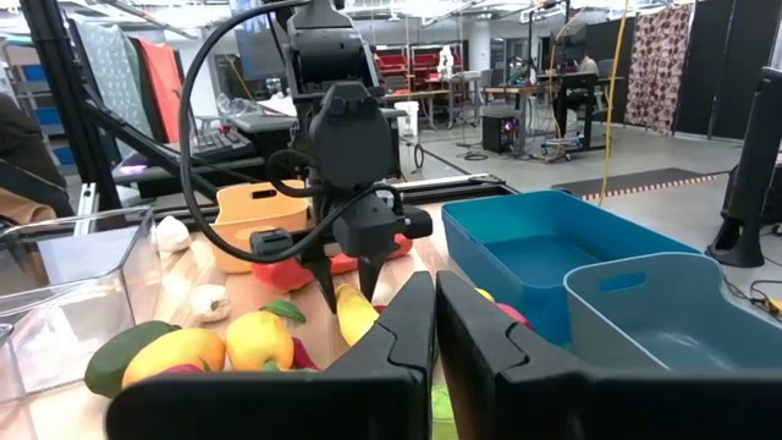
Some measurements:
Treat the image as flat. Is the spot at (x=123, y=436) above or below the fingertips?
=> below
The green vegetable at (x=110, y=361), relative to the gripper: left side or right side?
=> left
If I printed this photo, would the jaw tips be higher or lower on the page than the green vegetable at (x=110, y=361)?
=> higher
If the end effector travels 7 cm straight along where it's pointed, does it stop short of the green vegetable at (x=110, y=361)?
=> yes
